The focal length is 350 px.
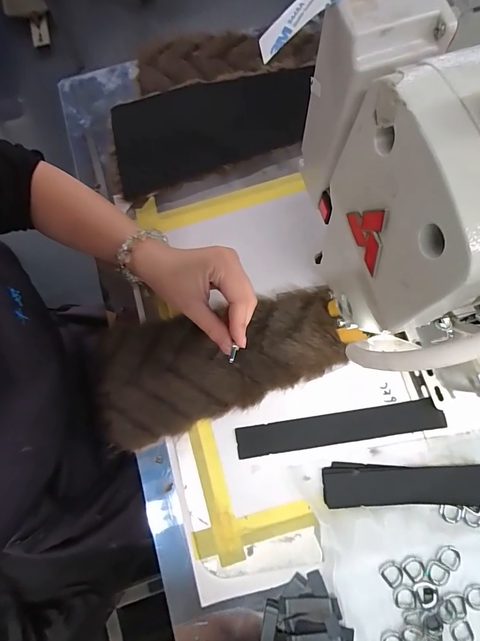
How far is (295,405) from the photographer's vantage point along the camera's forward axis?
35.8 cm

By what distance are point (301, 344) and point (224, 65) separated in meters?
0.34

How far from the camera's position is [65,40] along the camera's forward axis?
58.03 inches

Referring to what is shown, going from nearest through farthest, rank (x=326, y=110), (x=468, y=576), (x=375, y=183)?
(x=375, y=183) < (x=326, y=110) < (x=468, y=576)

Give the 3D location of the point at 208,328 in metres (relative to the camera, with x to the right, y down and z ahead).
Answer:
(-0.027, 0.007, 0.304)

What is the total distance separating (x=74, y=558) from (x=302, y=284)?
3.411 feet

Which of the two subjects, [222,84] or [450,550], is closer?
[450,550]

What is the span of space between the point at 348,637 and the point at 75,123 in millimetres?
622

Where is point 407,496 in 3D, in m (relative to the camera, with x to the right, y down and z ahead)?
(0.156, 0.163, 0.329)

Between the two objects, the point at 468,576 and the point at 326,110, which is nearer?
the point at 326,110

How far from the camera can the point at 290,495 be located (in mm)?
341

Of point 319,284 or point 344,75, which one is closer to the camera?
point 344,75

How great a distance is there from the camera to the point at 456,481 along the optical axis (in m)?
0.33

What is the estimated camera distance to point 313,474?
345 millimetres

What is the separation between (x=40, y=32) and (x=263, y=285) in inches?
73.74

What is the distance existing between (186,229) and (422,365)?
1.059ft

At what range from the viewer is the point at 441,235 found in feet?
0.45

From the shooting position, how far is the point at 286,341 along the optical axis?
361 millimetres

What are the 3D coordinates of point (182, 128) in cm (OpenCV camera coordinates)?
(-6.8, -22.6, 41.7)

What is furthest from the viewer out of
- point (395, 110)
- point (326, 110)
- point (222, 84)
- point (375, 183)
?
point (222, 84)

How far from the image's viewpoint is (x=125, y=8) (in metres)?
1.47

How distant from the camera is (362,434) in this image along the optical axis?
1.148ft

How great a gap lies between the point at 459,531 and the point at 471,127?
0.35 m
